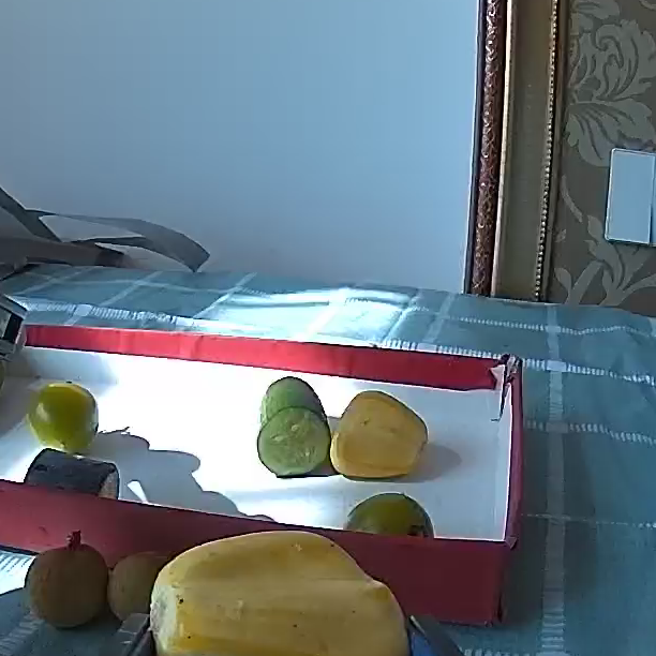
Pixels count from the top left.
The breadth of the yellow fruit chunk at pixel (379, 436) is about 41 millimeters.
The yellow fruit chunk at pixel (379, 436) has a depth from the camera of 366 millimeters.
